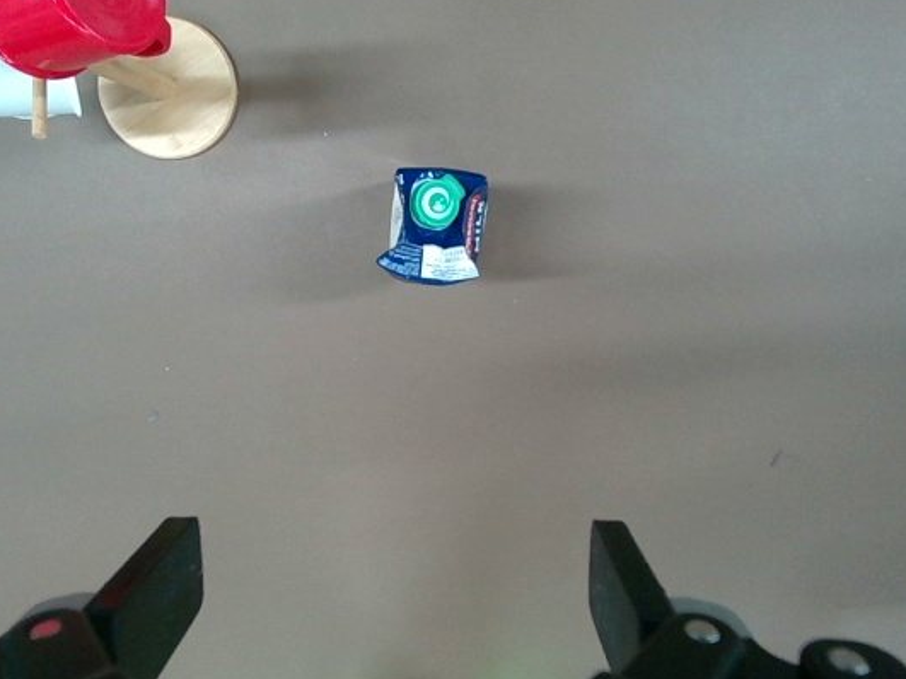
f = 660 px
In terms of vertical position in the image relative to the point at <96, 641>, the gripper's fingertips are further up.
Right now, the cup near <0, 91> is 441 mm from the gripper tips.
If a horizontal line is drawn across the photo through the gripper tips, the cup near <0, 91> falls above it.
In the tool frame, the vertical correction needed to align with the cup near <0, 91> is 184 mm up.
